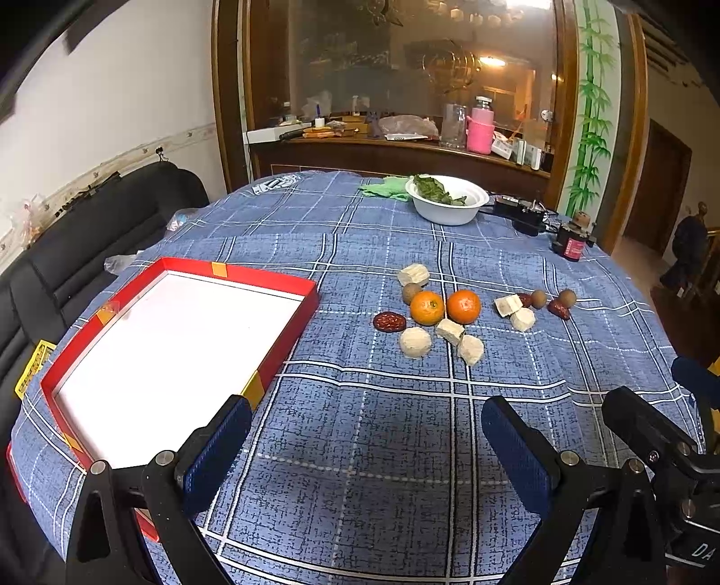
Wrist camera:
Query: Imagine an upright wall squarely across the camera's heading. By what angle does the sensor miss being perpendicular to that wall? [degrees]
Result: 52
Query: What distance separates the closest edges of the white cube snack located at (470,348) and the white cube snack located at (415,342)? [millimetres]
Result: 27
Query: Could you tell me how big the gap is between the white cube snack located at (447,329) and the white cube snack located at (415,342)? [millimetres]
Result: 17
